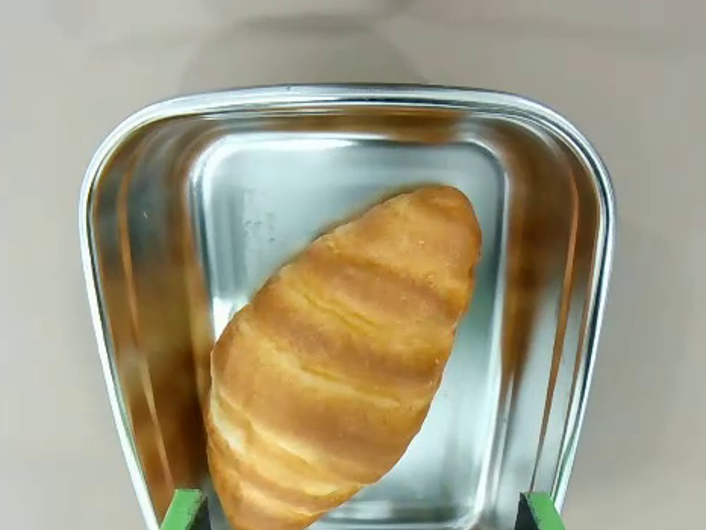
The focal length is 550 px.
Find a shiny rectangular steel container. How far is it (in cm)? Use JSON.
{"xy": [555, 253], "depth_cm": 13.8}
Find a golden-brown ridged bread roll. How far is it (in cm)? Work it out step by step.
Location: (343, 359)
Opposite edges: (267, 280), (418, 431)
Apparent size = √((418 - 267)² + (431 - 280)²) = 214 px
True size ≈ 5.8 cm
Depth = focal length × true size / apparent size = 550 × 5.8 / 214 = 14.9 cm
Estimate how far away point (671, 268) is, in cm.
17.2
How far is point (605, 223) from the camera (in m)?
0.112
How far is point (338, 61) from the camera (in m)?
0.145
